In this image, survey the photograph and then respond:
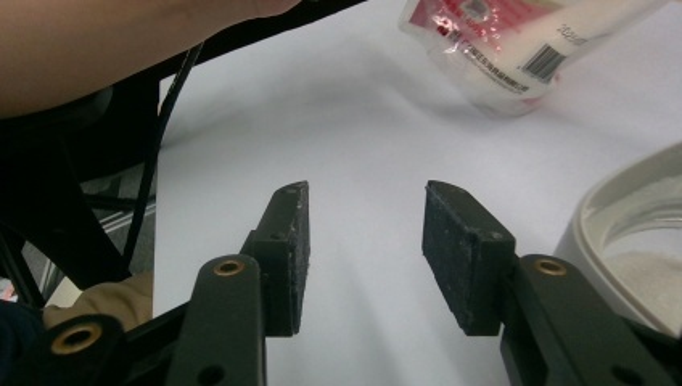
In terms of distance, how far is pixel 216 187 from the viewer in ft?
0.98

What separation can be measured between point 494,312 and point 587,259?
0.03 m

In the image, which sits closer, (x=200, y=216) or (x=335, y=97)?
(x=200, y=216)

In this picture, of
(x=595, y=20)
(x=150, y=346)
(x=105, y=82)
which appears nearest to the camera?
(x=150, y=346)

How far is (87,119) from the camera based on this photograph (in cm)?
28.6

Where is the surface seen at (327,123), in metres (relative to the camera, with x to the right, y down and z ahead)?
(-0.012, -0.063, 0.319)

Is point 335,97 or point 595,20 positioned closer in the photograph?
point 595,20

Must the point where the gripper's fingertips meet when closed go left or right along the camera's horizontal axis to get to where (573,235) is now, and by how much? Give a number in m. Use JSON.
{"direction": "right", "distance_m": 0.057}

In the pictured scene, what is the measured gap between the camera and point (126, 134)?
1.30 metres

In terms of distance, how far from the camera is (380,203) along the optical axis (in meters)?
0.25

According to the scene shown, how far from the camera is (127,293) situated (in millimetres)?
300

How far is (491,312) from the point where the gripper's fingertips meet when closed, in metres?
0.05

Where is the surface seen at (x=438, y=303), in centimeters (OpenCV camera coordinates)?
(5.4, 6.0, 19.1)

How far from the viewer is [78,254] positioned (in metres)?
0.39

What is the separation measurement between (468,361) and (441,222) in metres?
0.11

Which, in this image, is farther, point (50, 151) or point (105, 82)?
point (50, 151)

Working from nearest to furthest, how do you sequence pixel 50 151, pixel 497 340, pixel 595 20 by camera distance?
pixel 497 340 < pixel 595 20 < pixel 50 151

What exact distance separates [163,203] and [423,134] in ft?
0.75

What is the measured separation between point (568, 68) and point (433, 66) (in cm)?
11.5

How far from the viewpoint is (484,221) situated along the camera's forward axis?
3.11 inches

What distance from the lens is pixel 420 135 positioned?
11.09 inches

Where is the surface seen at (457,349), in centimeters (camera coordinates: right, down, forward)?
(5.8, 7.8, 17.3)

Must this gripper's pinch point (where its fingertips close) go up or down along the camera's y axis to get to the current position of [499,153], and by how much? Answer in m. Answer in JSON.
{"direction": "up", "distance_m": 0.035}

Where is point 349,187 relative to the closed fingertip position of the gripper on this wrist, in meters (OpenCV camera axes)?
(-0.002, -0.010, 0.150)

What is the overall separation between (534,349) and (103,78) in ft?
1.02

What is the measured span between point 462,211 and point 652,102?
10.44 inches

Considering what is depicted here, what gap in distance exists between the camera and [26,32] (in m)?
0.22
